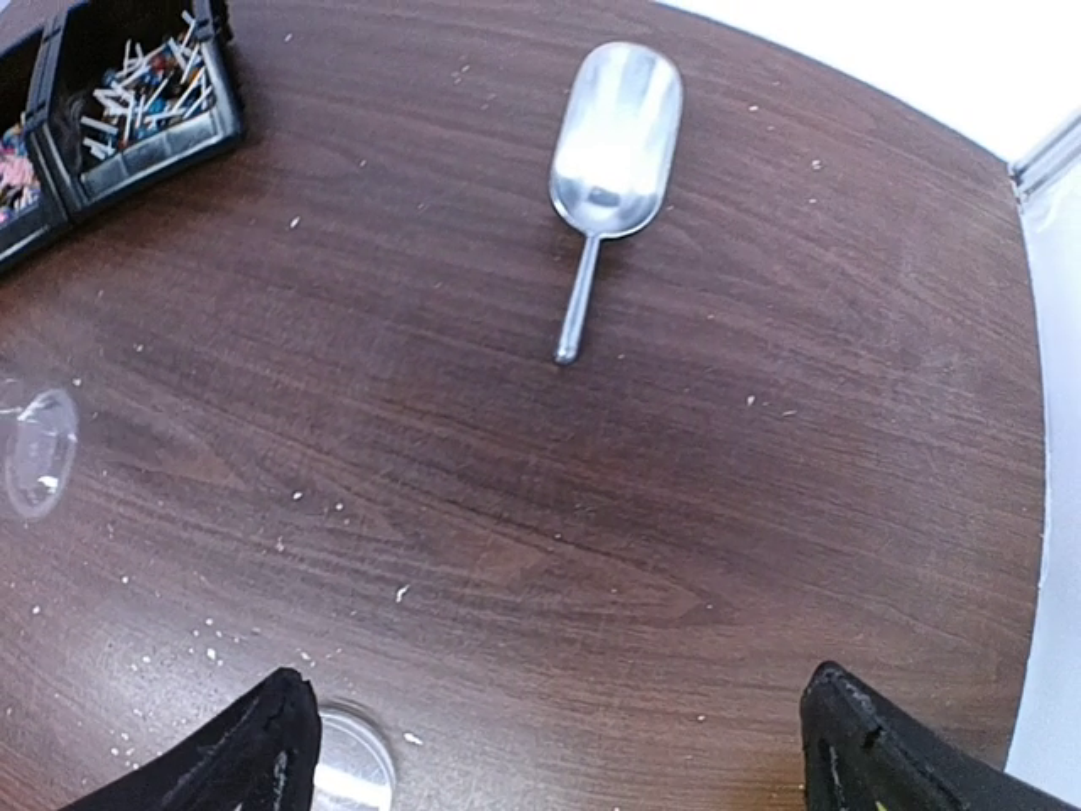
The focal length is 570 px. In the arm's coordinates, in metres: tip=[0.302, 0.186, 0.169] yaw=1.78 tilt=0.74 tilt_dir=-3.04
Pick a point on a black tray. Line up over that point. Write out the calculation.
Black tray: at (208, 134)
Where the gripper would land: (525, 635)
Gap right in the image ≈ -0.183 m
Gap up in the image ≈ 0.252 m
Image right, in the arm's axes = (cos(yaw), sin(yaw)) = (cos(1.78), sin(1.78)) = (-0.208, 0.978)
Image up, in the arm's axes = (-sin(yaw), cos(yaw)) = (-0.978, -0.208)
Move = gap right × image right + gap up × image up = -0.183 × (-0.208, 0.978) + 0.252 × (-0.978, -0.208) = (-0.208, -0.231) m
Target = tip + move = (0.302, 0.186) + (-0.208, -0.231) = (0.094, -0.045) m
Length of the move = √((-0.208)² + (-0.231)²) = 0.311 m
Lined up before the move (within 0.02 m)? 0.311 ≥ 0.02, so no
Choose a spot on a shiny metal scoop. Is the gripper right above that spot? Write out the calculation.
Shiny metal scoop: at (620, 122)
Where the gripper would land: (525, 635)
Gap right in the image ≈ 0.046 m
Gap up in the image ≈ 0.237 m
Image right, in the arm's axes = (cos(yaw), sin(yaw)) = (cos(1.78), sin(1.78)) = (-0.208, 0.978)
Image up, in the arm's axes = (-sin(yaw), cos(yaw)) = (-0.978, -0.208)
Move = gap right × image right + gap up × image up = 0.046 × (-0.208, 0.978) + 0.237 × (-0.978, -0.208) = (-0.241, -0.004) m
Target = tip + move = (0.302, 0.186) + (-0.241, -0.004) = (0.061, 0.182) m
Length of the move = √((-0.241)² + (-0.004)²) = 0.241 m
Lined up (within 0.02 m)? 0.241 ≥ 0.02, so no
